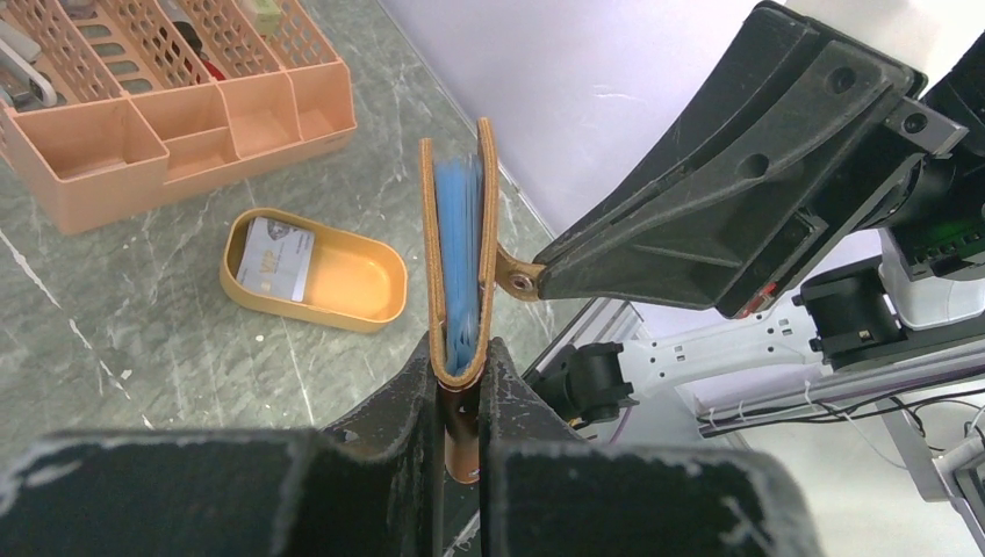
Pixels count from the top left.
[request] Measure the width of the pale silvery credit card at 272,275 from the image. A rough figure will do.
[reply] approximately 63 millimetres
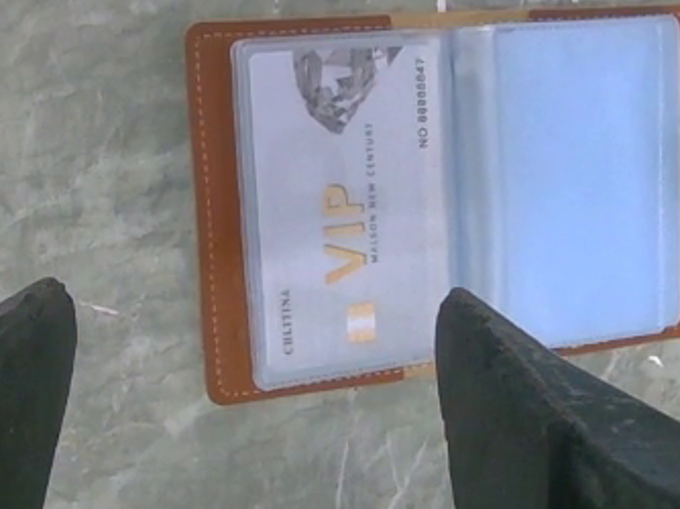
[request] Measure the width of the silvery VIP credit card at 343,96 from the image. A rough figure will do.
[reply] approximately 58 millimetres
